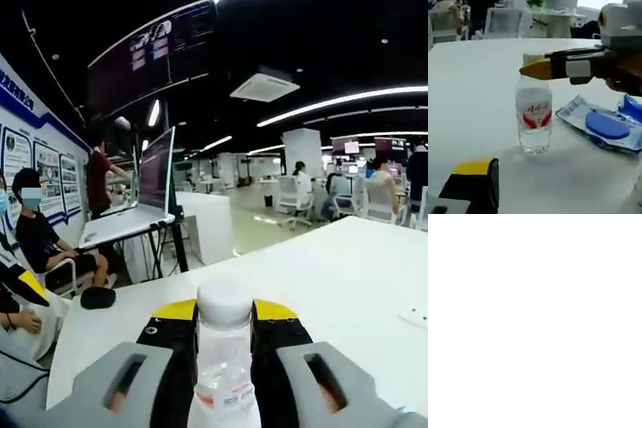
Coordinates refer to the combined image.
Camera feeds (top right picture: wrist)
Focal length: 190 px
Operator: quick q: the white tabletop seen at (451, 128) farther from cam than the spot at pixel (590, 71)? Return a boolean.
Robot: True
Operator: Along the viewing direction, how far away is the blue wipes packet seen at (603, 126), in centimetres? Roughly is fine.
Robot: Depth: 39 cm.
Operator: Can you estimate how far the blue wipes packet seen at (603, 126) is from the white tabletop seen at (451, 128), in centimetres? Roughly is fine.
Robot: Best guess: 34 cm.
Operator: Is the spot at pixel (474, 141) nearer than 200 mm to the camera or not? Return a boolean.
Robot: False
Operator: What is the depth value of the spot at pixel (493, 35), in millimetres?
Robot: 1947 mm.
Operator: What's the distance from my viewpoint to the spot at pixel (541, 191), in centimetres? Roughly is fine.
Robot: Around 27 cm.
